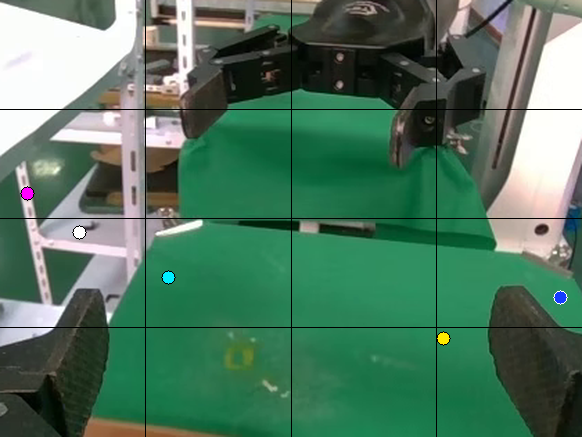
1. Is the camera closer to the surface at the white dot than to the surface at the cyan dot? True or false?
false
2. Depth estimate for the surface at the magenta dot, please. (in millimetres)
1613
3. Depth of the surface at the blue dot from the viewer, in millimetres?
827
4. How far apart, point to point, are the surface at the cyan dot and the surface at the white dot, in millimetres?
998
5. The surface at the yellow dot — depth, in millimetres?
727
